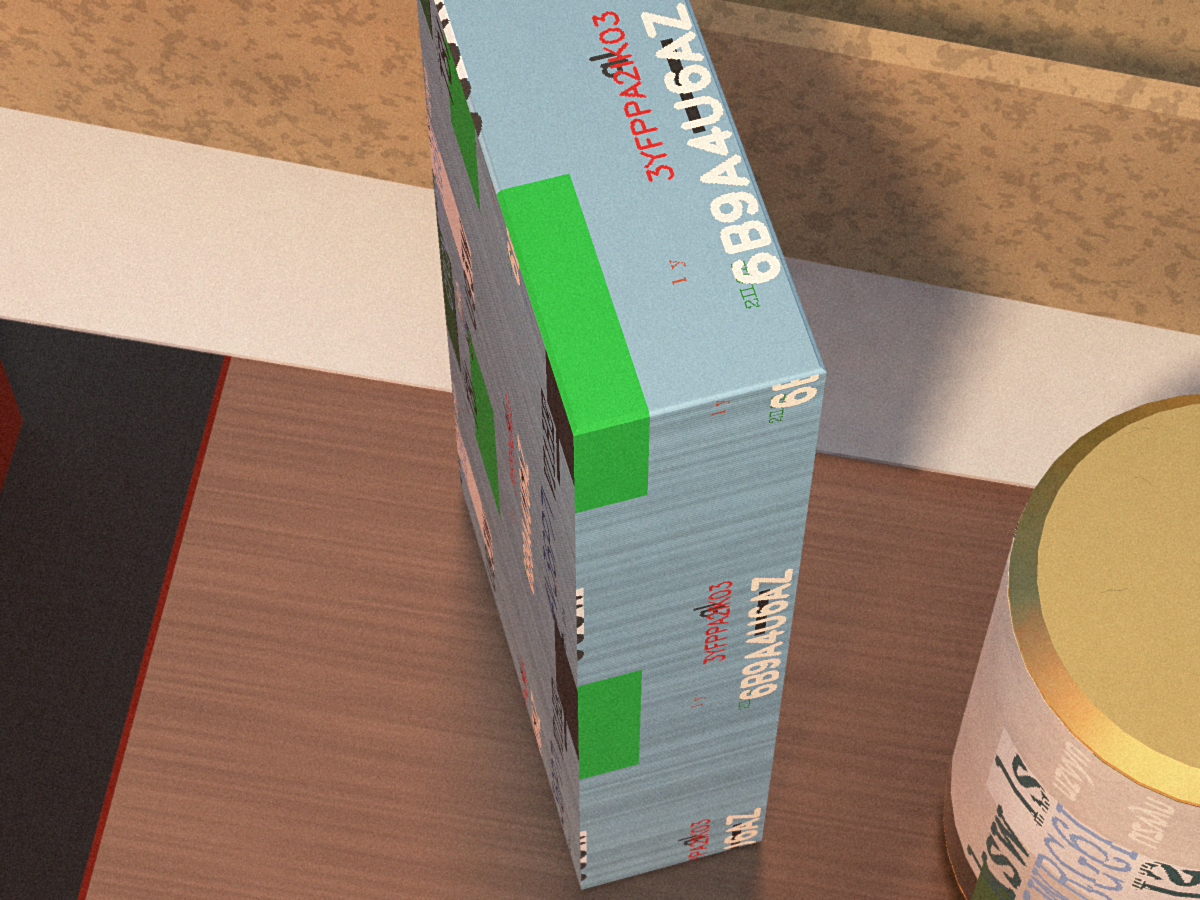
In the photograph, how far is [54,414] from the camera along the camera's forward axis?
1.505m

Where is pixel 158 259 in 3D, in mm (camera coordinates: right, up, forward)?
(-93, 40, 624)

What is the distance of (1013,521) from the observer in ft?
1.958

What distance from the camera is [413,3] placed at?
0.574 m

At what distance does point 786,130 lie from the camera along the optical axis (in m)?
0.584

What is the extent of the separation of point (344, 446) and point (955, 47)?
14.9cm

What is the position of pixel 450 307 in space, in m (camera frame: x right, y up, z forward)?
(-0.027, 0.025, 0.526)

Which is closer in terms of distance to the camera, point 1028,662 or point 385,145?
point 1028,662

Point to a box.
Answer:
(623, 409)

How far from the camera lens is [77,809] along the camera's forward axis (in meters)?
1.405

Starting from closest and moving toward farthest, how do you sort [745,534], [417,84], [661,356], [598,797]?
[661,356], [745,534], [598,797], [417,84]

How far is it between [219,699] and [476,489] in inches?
2.62

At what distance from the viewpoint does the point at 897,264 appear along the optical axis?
617 mm

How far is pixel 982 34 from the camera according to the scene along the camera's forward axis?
648mm

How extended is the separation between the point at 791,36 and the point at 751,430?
166 millimetres

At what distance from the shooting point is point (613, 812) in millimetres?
528

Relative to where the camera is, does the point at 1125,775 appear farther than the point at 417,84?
No

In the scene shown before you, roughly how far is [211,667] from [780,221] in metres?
0.149
